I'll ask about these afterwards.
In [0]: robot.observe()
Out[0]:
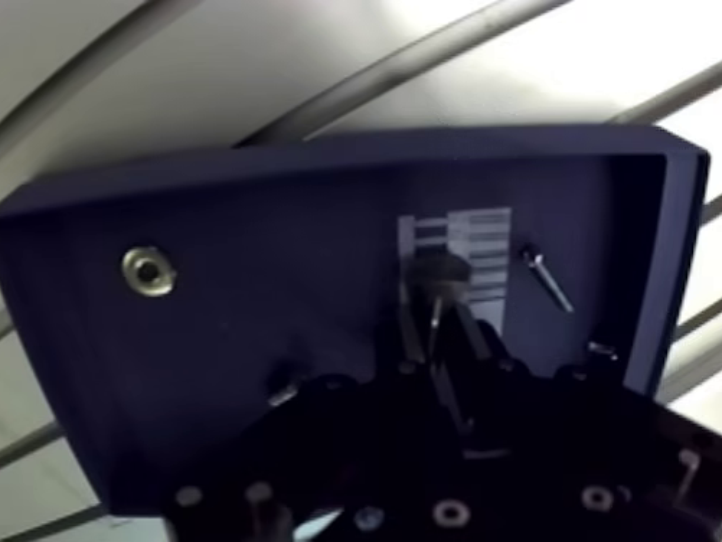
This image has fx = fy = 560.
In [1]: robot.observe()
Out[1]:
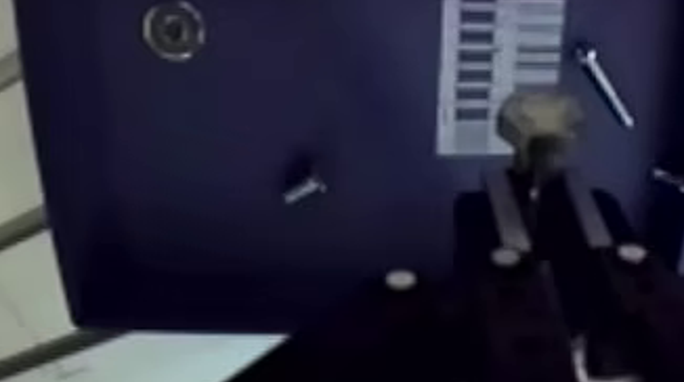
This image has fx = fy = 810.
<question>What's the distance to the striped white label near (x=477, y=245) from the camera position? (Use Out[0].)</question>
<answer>Approximately 172 mm.</answer>
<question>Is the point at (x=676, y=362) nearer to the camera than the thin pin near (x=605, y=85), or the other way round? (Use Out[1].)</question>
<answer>Should be the point at (x=676, y=362).</answer>
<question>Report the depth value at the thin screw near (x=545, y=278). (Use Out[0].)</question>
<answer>About 175 mm from the camera.</answer>
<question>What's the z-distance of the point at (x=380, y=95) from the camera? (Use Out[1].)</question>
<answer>Close to 238 mm.</answer>
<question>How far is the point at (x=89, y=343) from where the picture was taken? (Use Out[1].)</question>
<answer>Approximately 295 mm.</answer>
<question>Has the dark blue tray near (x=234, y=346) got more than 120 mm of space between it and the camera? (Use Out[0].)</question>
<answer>yes</answer>
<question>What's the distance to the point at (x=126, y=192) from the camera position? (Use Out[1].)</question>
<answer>Estimated at 253 mm.</answer>
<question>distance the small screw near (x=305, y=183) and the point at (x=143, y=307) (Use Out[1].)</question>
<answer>approx 67 mm</answer>
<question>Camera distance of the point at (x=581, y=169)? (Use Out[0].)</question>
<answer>The point at (x=581, y=169) sits about 164 mm away.</answer>
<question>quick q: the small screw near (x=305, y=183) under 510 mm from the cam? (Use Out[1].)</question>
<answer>yes</answer>
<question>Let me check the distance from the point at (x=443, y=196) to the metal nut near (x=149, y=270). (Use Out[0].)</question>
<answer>93 mm or so.</answer>
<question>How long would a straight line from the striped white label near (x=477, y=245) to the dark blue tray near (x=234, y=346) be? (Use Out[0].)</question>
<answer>~86 mm</answer>
